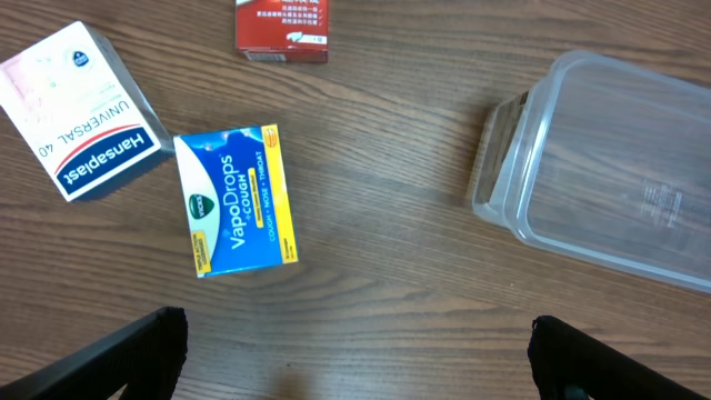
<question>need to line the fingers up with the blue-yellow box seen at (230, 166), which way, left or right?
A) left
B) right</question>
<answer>A)</answer>
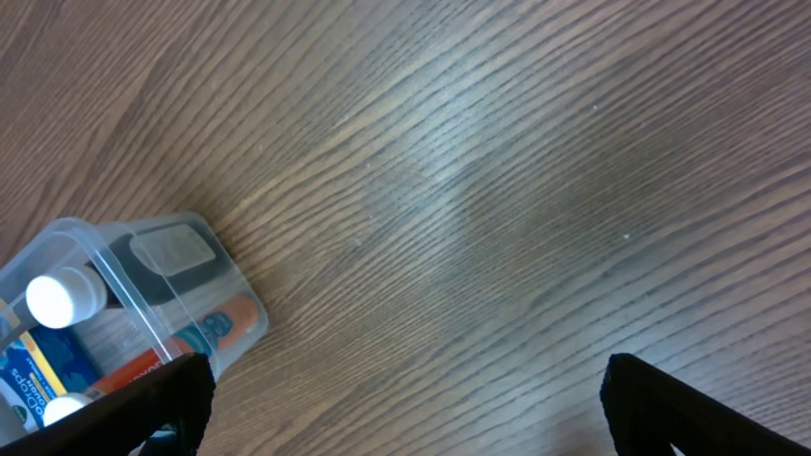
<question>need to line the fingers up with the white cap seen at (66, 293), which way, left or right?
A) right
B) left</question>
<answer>B)</answer>
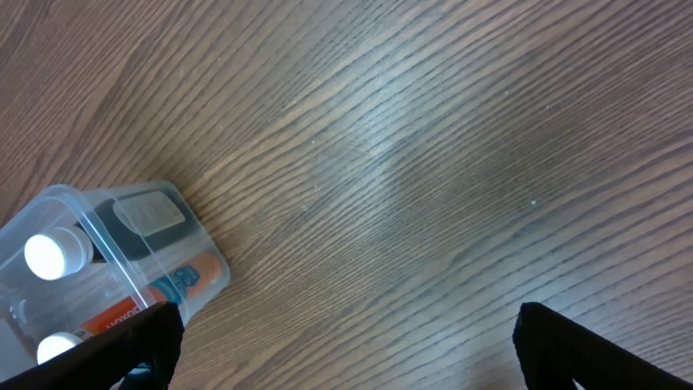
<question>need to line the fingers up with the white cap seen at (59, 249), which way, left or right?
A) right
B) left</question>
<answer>B)</answer>
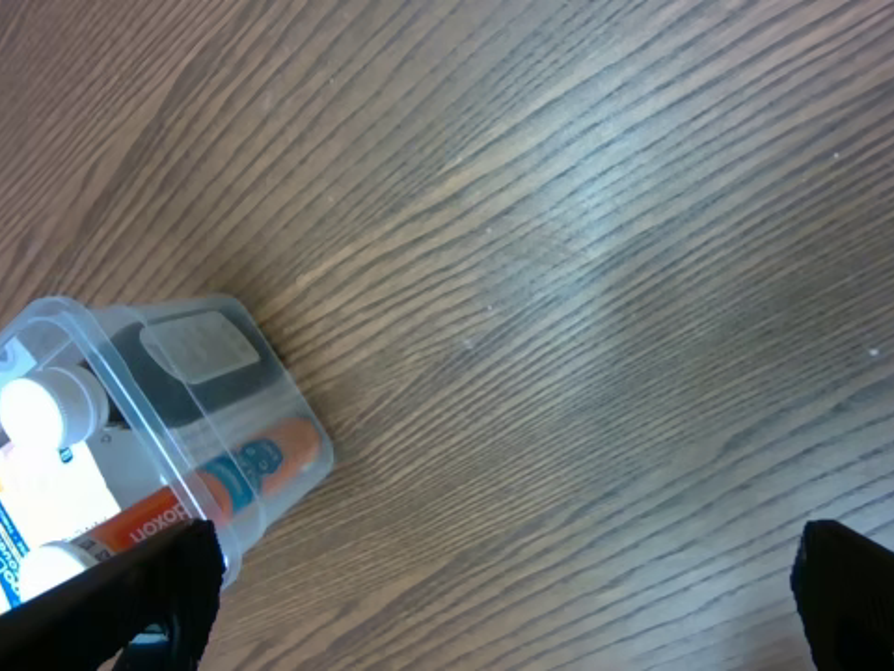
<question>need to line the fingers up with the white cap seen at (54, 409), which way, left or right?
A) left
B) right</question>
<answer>A)</answer>
